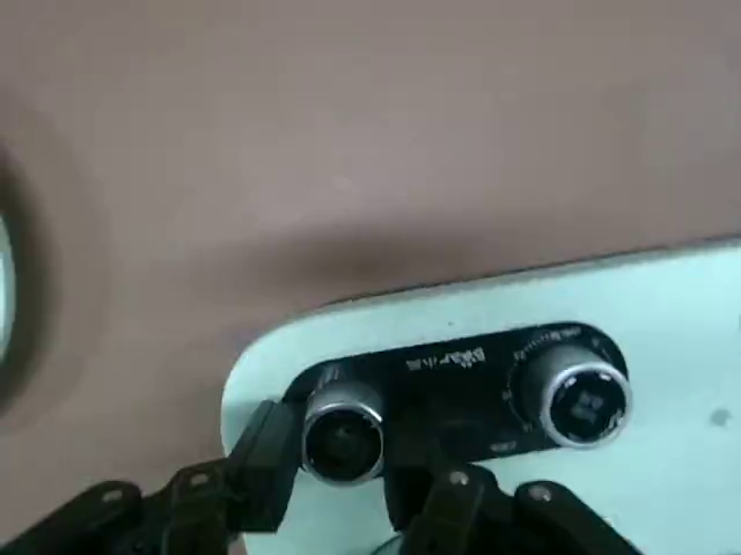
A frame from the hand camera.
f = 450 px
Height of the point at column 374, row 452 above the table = 0.073 m
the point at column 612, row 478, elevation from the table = 0.054 m
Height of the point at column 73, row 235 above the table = 0.000 m
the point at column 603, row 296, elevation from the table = 0.055 m
